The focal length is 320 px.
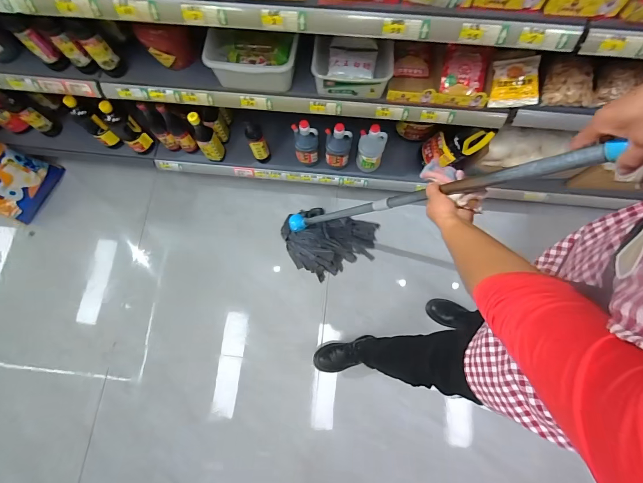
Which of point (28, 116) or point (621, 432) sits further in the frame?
point (28, 116)

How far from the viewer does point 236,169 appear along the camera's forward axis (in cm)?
123.2

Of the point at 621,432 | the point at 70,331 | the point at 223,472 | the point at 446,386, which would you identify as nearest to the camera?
the point at 621,432

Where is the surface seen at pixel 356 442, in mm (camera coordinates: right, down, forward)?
(124, 712, 1140)

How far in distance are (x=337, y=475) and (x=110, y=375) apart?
0.91 meters

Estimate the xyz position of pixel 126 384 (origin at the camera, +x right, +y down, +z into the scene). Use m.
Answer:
(-0.735, 0.540, 1.211)

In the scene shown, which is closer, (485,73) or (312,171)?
(485,73)

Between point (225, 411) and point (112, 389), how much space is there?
1.476ft

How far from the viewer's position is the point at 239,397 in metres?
1.16

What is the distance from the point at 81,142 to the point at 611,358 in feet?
5.59

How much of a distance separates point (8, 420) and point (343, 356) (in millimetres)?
1252

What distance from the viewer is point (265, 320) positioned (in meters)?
1.21

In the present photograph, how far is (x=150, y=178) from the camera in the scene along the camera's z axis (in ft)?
4.86

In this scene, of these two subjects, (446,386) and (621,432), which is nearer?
(621,432)

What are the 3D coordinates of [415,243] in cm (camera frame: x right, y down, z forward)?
(37.8, 1.0, 129.1)

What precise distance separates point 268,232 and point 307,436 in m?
0.77

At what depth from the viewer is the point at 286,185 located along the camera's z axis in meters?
1.33

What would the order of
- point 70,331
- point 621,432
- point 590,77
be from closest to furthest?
point 621,432 < point 590,77 < point 70,331

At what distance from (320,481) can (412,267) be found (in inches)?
32.54

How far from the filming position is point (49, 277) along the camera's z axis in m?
1.29

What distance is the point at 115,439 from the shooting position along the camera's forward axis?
115.5 cm

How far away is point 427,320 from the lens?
4.004 feet

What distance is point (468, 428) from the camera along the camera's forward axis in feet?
3.82
